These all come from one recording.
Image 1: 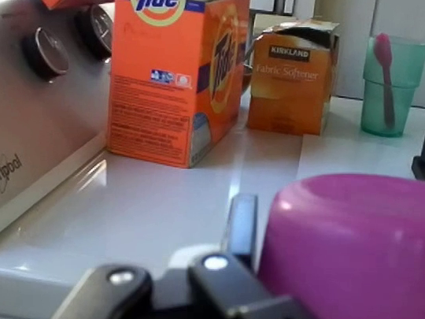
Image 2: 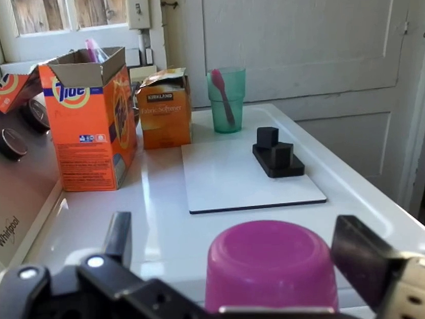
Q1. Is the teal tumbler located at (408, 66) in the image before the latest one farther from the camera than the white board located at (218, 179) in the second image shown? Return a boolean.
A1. True

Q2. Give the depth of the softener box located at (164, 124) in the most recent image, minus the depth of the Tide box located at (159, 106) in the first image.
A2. 7.3 in

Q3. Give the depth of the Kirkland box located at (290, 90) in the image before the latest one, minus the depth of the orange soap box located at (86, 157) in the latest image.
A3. 6.3 in

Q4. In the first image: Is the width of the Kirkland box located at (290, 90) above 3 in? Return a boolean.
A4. True

